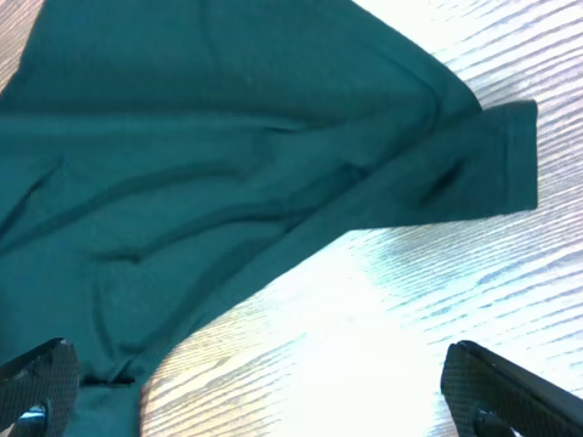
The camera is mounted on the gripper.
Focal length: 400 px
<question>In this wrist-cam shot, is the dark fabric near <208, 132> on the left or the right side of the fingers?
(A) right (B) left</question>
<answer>B</answer>
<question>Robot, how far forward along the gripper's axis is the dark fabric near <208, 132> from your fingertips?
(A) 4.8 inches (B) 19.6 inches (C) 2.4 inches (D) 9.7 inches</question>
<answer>D</answer>
